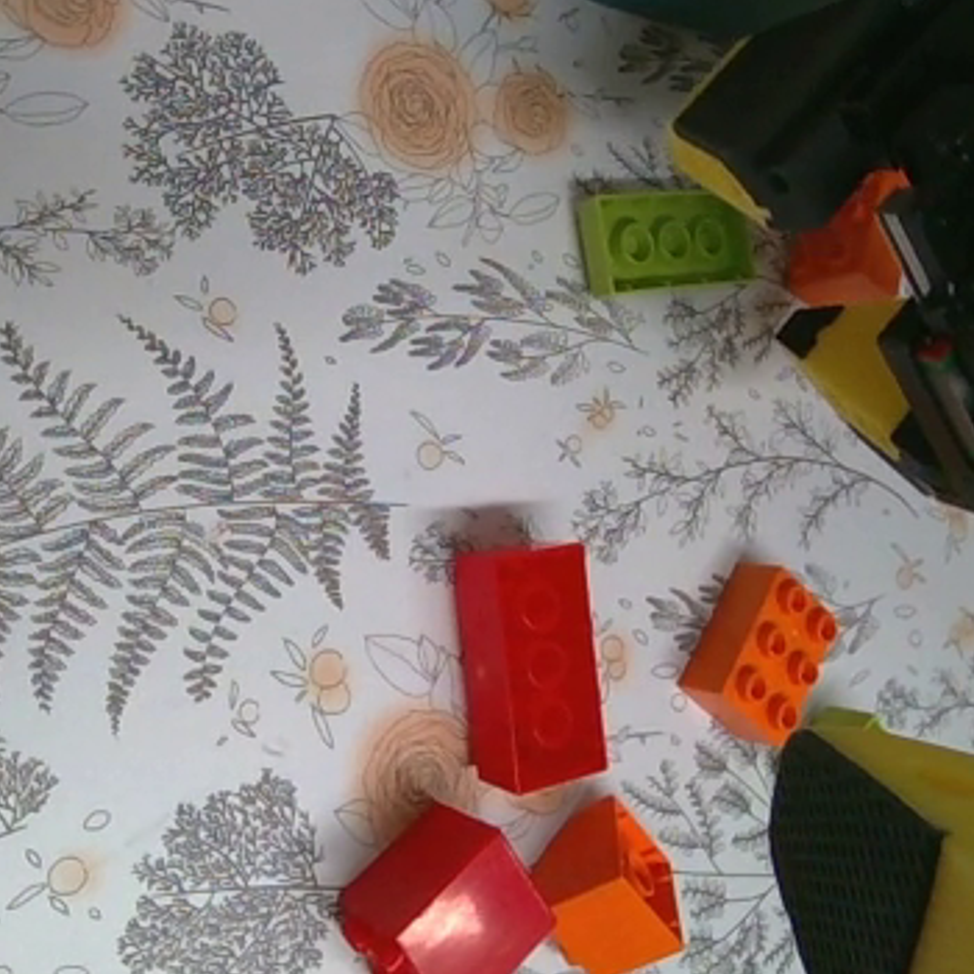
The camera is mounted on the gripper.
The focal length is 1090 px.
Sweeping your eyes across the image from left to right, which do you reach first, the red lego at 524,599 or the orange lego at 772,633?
the red lego
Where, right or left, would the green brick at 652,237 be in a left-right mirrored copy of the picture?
left
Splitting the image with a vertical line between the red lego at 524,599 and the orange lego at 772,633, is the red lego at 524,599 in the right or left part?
left
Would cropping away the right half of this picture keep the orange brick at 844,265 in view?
no
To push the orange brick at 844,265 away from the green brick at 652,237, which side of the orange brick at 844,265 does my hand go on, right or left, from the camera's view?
left
